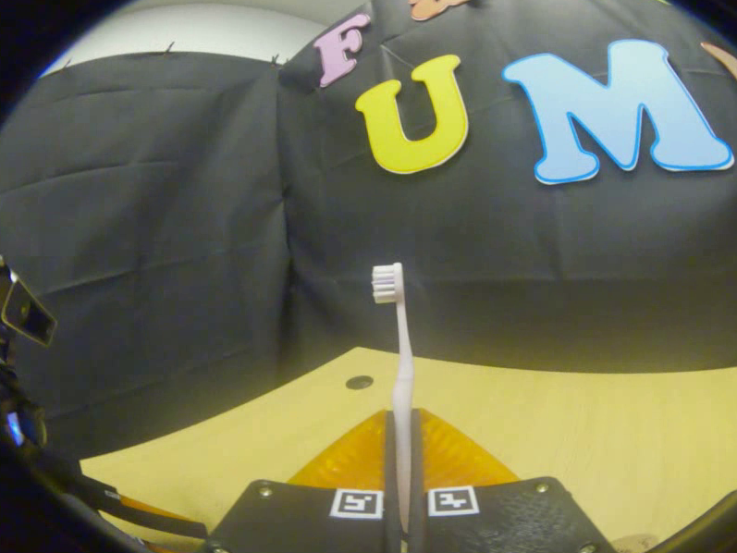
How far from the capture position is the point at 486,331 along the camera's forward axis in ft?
1.764

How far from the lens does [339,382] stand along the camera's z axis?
54.3 centimetres

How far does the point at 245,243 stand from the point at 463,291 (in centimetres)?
72.6

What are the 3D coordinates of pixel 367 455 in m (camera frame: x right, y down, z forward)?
(-0.002, 0.078, 0.095)

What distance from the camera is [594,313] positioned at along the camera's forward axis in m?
0.378

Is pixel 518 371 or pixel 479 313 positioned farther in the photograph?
pixel 479 313

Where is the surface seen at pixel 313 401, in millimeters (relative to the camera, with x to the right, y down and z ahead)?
(-103, 247, 471)

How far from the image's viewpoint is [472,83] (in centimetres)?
45.3

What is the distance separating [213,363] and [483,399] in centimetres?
82.4

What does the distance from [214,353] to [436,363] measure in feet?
2.318

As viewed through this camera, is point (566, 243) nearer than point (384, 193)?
Yes

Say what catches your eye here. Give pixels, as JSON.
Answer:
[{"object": "toothbrush", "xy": [400, 380]}]

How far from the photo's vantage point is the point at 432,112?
21.21 inches

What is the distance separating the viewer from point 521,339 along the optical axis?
487 mm

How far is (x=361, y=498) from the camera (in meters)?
0.063

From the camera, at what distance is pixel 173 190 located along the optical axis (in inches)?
30.65

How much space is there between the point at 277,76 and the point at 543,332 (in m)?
1.400
